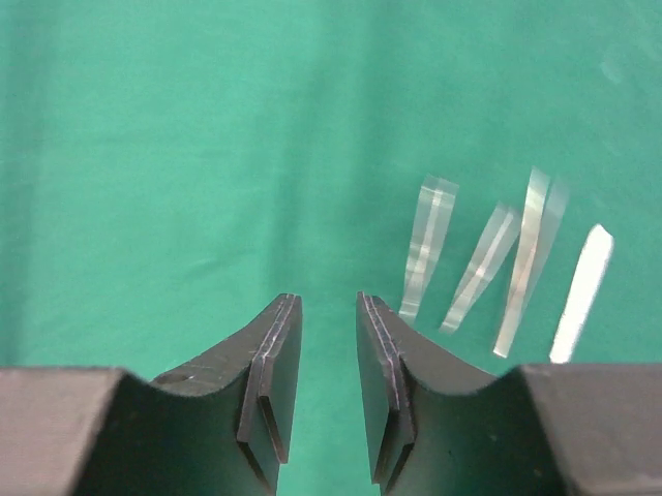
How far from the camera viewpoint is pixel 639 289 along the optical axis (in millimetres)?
290

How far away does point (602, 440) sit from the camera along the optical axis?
0.029 m

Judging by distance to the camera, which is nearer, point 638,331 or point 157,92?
point 157,92

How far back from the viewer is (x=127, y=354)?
0.282 metres

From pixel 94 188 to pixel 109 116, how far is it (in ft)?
0.157

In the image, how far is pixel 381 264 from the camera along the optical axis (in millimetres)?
279

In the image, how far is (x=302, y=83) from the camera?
0.261 meters

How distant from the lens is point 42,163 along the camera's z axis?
262 mm

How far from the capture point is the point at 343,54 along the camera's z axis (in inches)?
10.22

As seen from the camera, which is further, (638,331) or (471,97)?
(638,331)

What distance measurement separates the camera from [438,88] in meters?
0.265

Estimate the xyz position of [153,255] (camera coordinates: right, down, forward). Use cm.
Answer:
(-11.8, 0.6, 27.3)

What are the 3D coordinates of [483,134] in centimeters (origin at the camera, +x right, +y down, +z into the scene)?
(10.3, -7.4, 27.0)

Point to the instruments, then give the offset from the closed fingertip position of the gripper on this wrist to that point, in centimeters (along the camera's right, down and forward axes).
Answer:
(486, 269), offset (11.3, -0.3, 13.3)

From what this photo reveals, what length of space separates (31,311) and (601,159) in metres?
0.403

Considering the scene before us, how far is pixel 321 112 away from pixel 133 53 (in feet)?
0.407

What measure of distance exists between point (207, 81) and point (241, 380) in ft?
0.776
